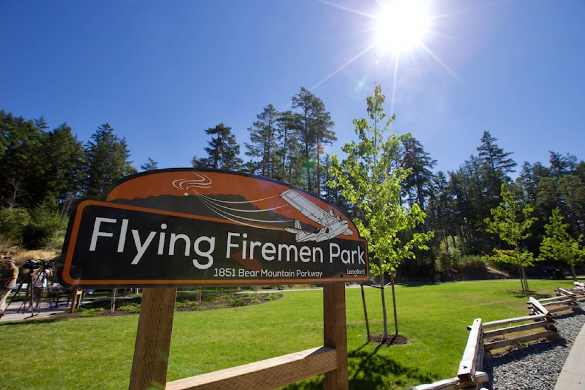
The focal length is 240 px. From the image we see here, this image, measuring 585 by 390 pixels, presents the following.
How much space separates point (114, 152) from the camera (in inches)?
1730

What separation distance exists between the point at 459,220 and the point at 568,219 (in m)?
16.1

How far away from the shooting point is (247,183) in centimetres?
201

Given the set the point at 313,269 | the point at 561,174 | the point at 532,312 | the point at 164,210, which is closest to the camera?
the point at 164,210

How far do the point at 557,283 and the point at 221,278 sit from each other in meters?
29.1

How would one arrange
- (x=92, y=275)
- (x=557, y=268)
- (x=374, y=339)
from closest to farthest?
1. (x=92, y=275)
2. (x=374, y=339)
3. (x=557, y=268)

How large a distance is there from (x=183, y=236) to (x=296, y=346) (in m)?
5.29

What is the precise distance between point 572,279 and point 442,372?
110 feet

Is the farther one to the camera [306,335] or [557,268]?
[557,268]

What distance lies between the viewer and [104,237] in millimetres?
1354

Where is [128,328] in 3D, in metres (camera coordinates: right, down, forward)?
(-5.07, 4.13, 7.39)

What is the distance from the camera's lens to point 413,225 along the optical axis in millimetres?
6285

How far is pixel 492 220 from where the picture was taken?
45406 mm

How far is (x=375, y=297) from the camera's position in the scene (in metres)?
14.3

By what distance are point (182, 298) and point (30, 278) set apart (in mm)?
6842

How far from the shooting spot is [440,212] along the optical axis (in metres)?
57.8

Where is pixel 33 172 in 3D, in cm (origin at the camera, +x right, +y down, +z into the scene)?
(-3573, -316, 3309)

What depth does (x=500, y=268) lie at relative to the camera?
100 ft

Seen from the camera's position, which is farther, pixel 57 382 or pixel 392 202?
pixel 392 202

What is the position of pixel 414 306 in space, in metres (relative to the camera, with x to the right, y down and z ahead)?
(5.58, 5.11, 11.00)

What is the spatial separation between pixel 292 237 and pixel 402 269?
94.2 ft

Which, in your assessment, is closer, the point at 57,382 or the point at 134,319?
the point at 57,382

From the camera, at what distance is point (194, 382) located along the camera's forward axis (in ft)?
4.88
